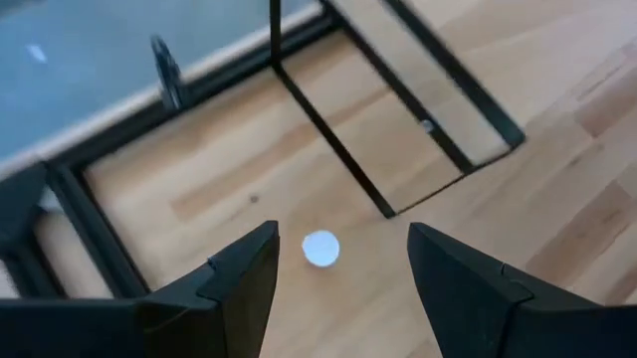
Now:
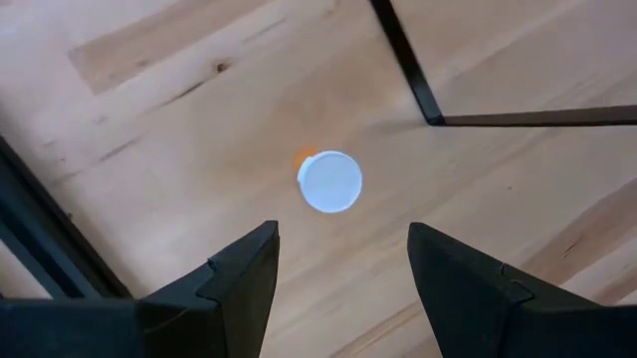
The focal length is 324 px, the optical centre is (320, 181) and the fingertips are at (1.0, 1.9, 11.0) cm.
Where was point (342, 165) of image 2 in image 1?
[328, 238]
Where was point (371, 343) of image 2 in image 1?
out of view
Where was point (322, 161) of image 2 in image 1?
[315, 236]
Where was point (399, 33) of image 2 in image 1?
[357, 168]
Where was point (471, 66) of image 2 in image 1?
[404, 181]
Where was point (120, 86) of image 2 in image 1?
[197, 217]
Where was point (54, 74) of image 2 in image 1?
[161, 215]
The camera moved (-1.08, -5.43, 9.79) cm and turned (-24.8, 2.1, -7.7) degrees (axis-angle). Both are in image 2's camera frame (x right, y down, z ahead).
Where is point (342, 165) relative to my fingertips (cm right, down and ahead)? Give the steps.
In image 1: (328, 238)
Lens distortion: small
Corrected for the turn = (328, 238) rotated by (24.8, -2.1, 7.7) degrees = (318, 95)
Parallax in y = 95 - 165 = -70 px
Pixels from centre = 95 - 181 = -86 px
Depth = (focal length × move down - pixels from centre × move ahead) / parallax = (324 × (-5.43) - (-86) × 9.79) / (-70) = (-1759.32 - (-841.94)) / (-70) = -917.38 / (-70) = 13.1 cm
Right of the camera = (x - centre x) × depth / focal length = (342 - 320) × 13.1 / 324 = 0.9 cm
Down from the camera = (y - centre y) × depth / focal length = (165 - 181) × 13.1 / 324 = -0.6 cm
Offset = (right, down, depth) - fingertips = (0.9, -0.6, 13.1) - (1.0, 1.9, 11.0) = (-0.1, -2.5, 2.1) cm
Would closing now pinch that exact spot? no
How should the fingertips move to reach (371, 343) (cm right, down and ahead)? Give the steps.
In image 1: out of view, so can't triangulate
Depth by eye ≈ 21.7 cm
Right of the camera ≈ 3.5 cm
Down from the camera ≈ 11.0 cm
Offset = (right, down, depth) - fingertips = (3.5, 11.0, 21.7) - (1.0, 1.9, 11.0) = (2.5, 9.1, 10.7) cm
Would closing now pinch that exact spot? no
